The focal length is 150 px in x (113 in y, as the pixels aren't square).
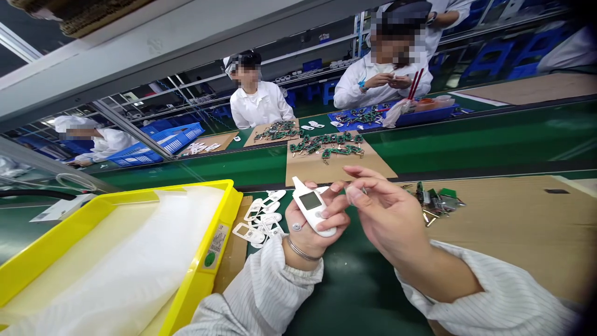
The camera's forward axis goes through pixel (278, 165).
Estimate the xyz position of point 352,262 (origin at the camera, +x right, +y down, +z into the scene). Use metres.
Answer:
(0.141, 0.247, 0.278)

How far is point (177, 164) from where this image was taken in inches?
38.33

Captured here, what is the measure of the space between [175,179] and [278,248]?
1195mm

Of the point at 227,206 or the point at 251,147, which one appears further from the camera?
the point at 251,147

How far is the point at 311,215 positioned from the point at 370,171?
115mm

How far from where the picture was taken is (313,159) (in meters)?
0.539

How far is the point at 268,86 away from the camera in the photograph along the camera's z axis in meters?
1.027

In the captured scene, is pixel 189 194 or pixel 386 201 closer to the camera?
pixel 386 201

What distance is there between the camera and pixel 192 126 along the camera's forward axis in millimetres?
1230

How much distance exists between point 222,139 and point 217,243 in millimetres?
869

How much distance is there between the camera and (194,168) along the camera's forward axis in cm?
103.5

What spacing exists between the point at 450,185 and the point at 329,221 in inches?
15.04

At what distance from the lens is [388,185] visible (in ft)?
0.550

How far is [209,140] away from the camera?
1.058m

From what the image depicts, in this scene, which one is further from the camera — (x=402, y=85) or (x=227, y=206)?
(x=402, y=85)

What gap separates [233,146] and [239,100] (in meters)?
0.537

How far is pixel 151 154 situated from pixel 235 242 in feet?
3.100

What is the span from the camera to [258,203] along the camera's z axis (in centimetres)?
43.6

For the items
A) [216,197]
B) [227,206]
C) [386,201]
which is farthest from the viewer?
[216,197]

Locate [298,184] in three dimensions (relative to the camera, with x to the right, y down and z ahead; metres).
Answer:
(0.029, 0.036, 0.214)

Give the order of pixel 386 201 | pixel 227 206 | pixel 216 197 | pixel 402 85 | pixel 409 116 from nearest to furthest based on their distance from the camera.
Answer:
1. pixel 386 201
2. pixel 227 206
3. pixel 216 197
4. pixel 409 116
5. pixel 402 85

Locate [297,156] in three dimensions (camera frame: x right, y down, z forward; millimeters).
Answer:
(74, -51, 582)

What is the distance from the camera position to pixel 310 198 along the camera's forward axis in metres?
0.206
